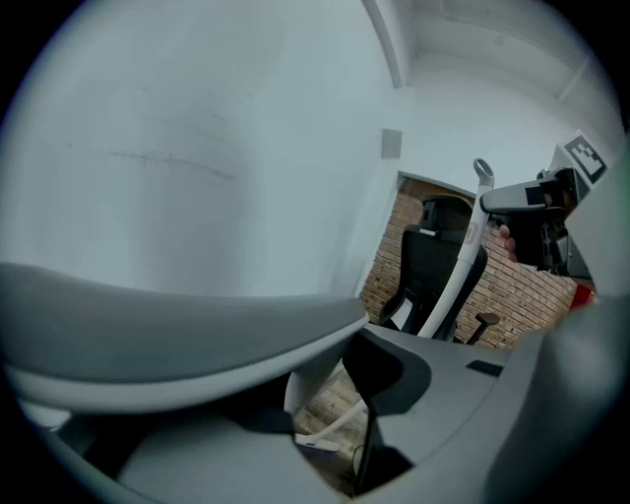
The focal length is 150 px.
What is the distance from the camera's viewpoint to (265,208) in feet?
1.348

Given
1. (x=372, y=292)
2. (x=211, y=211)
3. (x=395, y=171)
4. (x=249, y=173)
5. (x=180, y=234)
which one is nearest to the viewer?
(x=180, y=234)

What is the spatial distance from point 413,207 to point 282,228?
1129 millimetres

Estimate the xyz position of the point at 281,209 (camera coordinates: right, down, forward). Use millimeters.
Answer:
(-112, -132, 461)

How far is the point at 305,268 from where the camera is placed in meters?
0.727

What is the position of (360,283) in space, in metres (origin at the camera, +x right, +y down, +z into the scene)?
(0.392, 0.287, 1.252)

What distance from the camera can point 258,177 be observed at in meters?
0.354

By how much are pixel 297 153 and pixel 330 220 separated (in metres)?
0.386

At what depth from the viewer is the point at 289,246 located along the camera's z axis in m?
0.569

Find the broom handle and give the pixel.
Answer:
(462, 266)

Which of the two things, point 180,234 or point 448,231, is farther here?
point 448,231

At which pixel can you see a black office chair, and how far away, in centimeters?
[428,266], 60.7 centimeters

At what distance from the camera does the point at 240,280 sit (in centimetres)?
43.0

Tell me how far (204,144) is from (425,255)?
0.888m

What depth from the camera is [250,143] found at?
0.965 ft

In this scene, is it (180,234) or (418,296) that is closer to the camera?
(180,234)

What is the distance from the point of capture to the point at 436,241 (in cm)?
53.9

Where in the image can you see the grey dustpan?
[178,336]

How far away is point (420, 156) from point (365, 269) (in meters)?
1.011

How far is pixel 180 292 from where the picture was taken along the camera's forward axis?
28.2 centimetres
